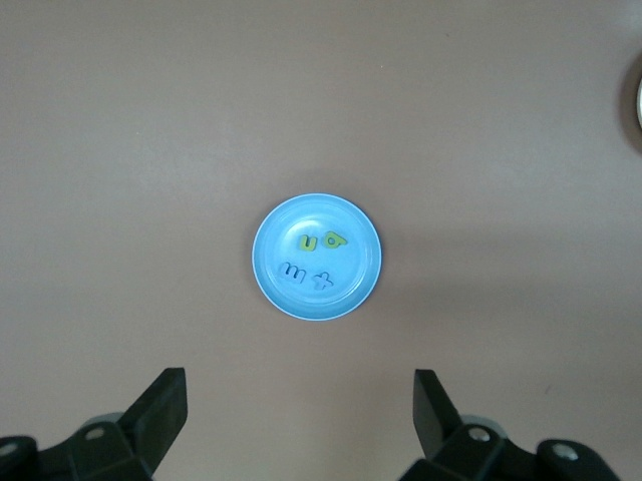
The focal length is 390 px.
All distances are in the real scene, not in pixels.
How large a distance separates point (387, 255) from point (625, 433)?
1.721 feet

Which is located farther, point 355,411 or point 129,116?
point 355,411

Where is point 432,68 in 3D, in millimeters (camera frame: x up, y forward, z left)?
(273, 598, -168)

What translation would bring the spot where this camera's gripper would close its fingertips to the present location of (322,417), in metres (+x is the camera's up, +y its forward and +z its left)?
(-0.233, 0.498, -0.007)

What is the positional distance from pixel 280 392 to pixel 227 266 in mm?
232

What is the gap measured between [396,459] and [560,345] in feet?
1.12

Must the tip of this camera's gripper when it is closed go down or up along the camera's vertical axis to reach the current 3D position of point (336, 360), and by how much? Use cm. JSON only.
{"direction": "down", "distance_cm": 13.1}

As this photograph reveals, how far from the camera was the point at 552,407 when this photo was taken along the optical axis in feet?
2.18

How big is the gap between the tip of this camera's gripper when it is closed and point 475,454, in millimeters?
84

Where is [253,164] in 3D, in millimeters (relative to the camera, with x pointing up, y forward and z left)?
(126, 611, 112)

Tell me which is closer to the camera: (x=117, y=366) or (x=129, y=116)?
(x=129, y=116)

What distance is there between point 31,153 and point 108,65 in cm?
18.6

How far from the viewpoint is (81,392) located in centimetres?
65.3

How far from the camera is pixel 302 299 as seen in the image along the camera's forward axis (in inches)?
24.75

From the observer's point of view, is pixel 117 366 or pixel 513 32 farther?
pixel 117 366

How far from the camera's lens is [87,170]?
2.000 feet

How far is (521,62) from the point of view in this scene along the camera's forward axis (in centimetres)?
59.9

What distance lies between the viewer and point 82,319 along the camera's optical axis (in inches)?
25.11

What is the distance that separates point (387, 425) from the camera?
66.5 cm

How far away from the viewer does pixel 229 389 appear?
65.5cm

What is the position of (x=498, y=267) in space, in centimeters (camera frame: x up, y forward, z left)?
(-3.6, 63.5, -28.5)

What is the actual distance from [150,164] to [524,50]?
0.61m

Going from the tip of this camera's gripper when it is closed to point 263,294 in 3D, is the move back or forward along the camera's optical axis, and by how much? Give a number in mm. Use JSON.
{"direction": "forward", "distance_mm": 471}

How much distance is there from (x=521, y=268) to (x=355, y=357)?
0.31 m

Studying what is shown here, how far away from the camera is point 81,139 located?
60.4 centimetres
